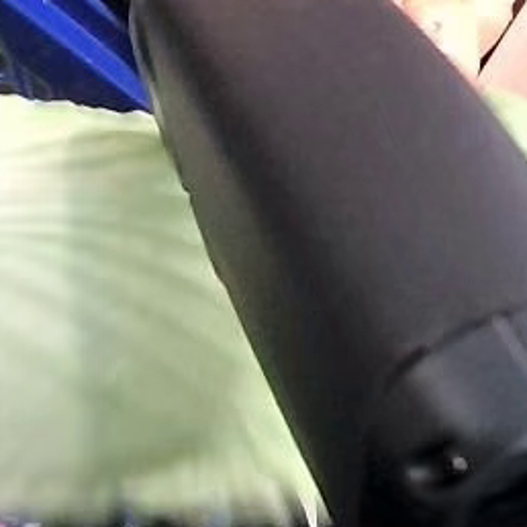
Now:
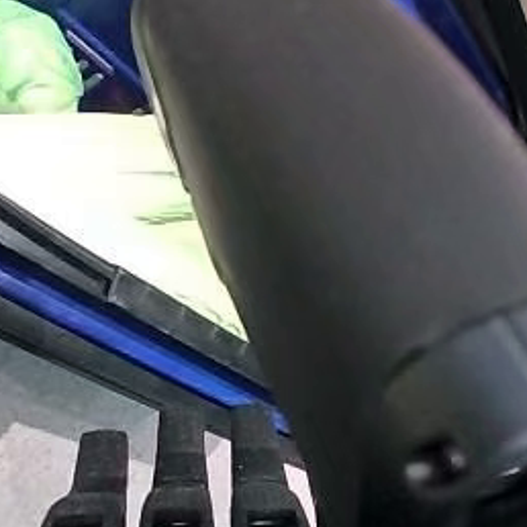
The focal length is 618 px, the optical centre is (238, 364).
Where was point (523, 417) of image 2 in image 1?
on the gripper
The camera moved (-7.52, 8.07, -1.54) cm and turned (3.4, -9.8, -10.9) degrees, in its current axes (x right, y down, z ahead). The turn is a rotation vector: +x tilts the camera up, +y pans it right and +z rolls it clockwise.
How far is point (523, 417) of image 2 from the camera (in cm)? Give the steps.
Same point in image 1: it moves with the camera, so can't triangulate
Depth by eye ≈ 5.1 cm
